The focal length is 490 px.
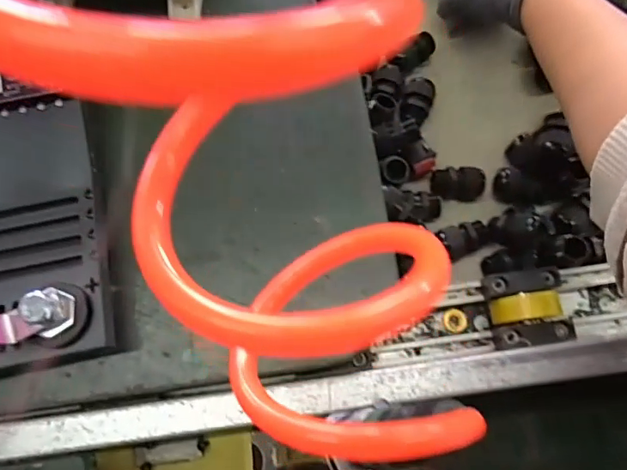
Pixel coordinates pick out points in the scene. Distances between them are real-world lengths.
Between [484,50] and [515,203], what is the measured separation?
0.520 feet

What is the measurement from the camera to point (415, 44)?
0.444m

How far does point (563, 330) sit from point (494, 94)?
22.0 cm

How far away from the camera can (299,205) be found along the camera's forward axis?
13.44 inches

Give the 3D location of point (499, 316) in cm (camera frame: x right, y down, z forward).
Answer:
(13.3, 5.9, 35.3)

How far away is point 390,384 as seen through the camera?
1.009ft

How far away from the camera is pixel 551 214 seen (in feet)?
1.342

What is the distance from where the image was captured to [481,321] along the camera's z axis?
38.1 centimetres

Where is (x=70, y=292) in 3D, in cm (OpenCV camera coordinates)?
(-14.4, 3.4, 29.4)

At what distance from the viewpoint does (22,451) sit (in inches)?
11.63

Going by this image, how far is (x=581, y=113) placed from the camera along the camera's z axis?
0.315m

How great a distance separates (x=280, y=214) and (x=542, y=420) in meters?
0.911

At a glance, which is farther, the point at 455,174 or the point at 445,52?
the point at 445,52

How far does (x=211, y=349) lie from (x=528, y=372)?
19.9 centimetres

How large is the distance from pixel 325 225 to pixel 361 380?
103 mm

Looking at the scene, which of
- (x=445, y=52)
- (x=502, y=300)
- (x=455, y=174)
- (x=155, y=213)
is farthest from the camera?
(x=445, y=52)

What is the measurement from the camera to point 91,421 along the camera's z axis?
30.1cm

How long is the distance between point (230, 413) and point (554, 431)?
907 millimetres

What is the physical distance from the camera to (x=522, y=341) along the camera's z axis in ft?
1.121

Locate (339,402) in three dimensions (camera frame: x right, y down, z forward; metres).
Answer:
(0.016, 0.103, 0.305)

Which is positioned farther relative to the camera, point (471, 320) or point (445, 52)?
point (445, 52)

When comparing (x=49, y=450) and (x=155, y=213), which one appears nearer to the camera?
(x=155, y=213)

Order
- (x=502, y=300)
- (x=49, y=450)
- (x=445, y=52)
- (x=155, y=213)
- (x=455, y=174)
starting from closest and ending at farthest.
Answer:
(x=155, y=213)
(x=49, y=450)
(x=502, y=300)
(x=455, y=174)
(x=445, y=52)
